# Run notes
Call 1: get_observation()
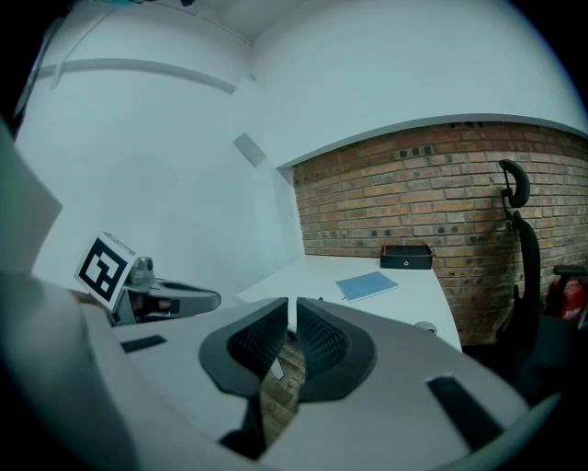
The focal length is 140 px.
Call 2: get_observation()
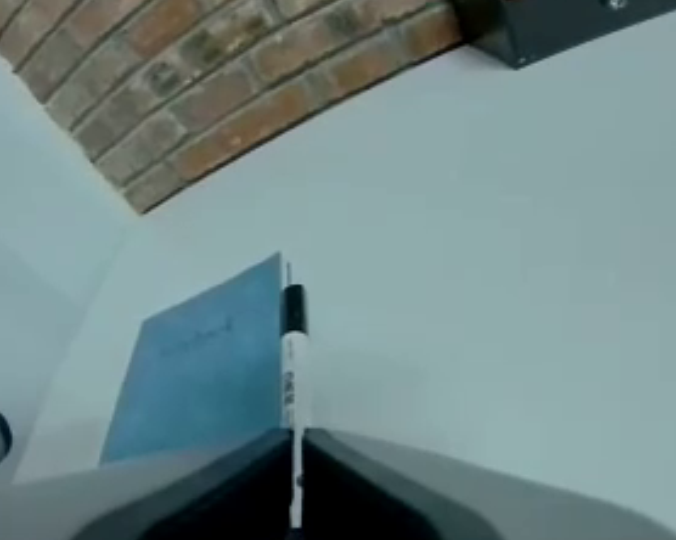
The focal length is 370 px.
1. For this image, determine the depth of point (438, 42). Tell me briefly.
By my estimate, point (438, 42) is 42.0cm from the camera.
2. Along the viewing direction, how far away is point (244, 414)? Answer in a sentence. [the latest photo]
Relative to the camera, point (244, 414) sits at a depth of 18.1cm.
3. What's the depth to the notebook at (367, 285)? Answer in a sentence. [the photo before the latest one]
Along the camera's viewing axis, the notebook at (367, 285) is 50.3cm out.
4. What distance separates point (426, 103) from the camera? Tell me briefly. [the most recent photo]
The distance between the lens and point (426, 103) is 35.2cm.
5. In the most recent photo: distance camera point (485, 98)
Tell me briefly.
The distance between the lens and point (485, 98) is 30.8cm.
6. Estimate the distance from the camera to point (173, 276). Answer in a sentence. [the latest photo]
Relative to the camera, point (173, 276) sits at a depth of 35.0cm.
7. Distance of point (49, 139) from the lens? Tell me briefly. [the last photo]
The photo places point (49, 139) at a depth of 42.4cm.
